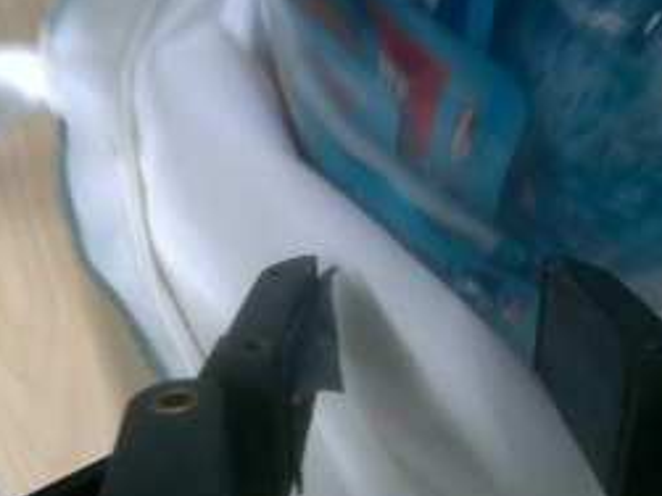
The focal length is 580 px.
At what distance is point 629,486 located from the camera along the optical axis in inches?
2.78

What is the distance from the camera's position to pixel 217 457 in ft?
0.194

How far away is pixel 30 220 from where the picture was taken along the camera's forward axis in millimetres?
235

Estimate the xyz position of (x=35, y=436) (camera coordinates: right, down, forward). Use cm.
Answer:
(-9.5, 6.1, 19.2)

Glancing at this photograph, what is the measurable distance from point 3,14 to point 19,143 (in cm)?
8.7

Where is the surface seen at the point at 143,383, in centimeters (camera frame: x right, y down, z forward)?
(-6.2, 4.6, 19.7)

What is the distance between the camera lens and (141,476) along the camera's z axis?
0.057 m

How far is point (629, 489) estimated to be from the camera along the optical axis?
7.1 cm

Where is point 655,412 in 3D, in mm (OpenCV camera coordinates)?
(40, 21, 68)

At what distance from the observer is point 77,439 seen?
0.625 ft

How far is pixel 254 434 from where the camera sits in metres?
0.073

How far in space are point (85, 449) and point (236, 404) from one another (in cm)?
14.1

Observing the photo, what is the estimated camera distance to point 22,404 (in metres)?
0.198

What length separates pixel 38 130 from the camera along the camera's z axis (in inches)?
10.21
